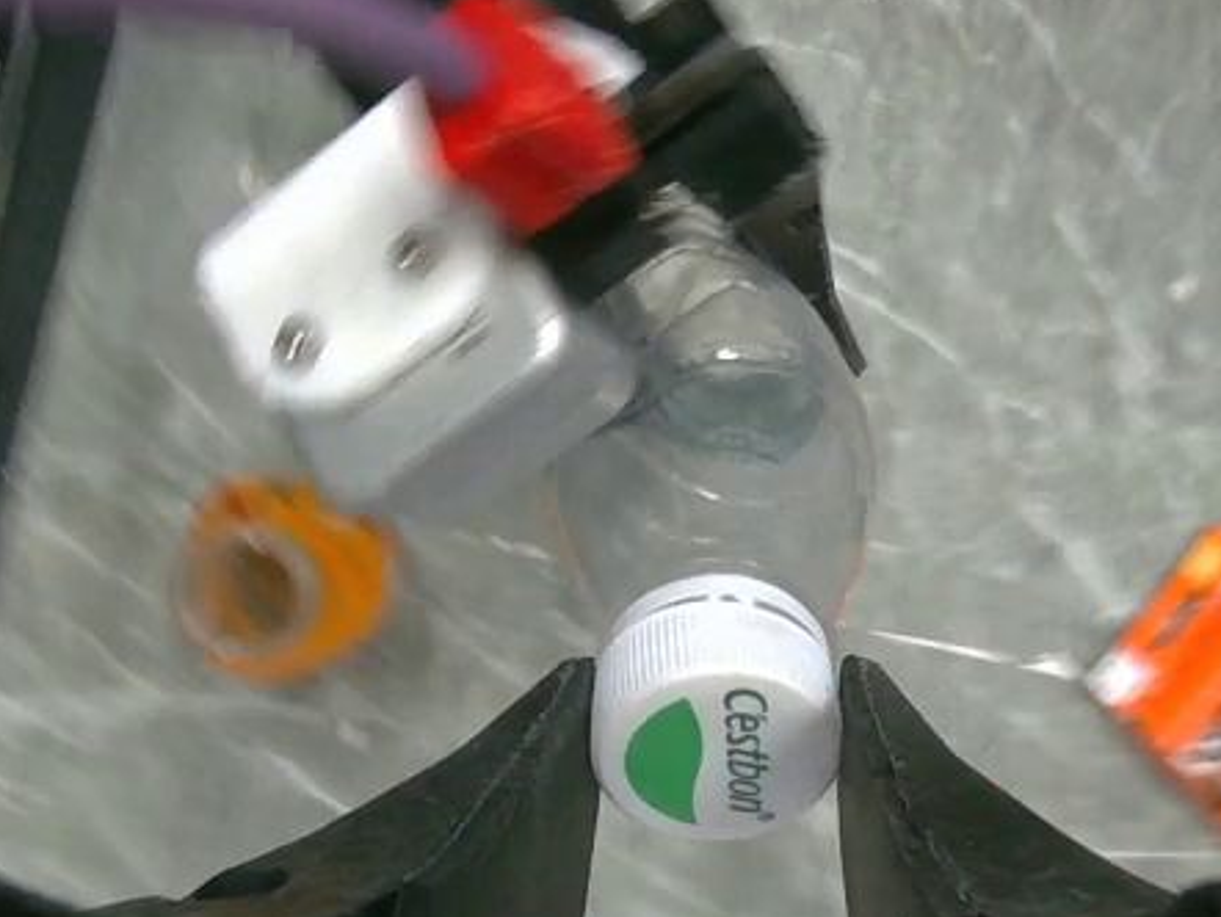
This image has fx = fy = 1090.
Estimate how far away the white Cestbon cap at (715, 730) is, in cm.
14.1
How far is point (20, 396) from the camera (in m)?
0.385
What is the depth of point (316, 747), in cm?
41.4
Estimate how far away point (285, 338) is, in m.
0.137
